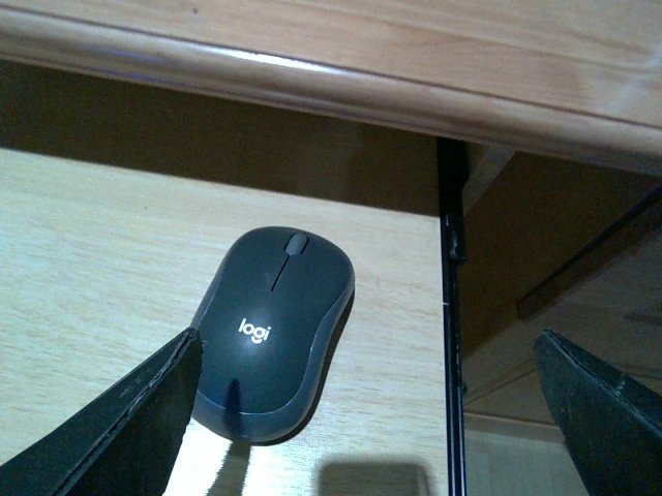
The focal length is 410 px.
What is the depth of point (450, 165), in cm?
24.7
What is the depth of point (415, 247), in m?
0.22
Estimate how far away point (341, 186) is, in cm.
23.8
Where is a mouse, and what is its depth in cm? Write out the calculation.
Position in the image: (281, 288)
Opposite edges: (228, 438), (299, 230)
Apparent size = sqrt((299 - 228)^2 + (438 - 230)^2) = 220 px
True size ≈ 9.0 cm
Depth = focal length * true size / apparent size = 410 * 9.0 / 220 = 16.8 cm
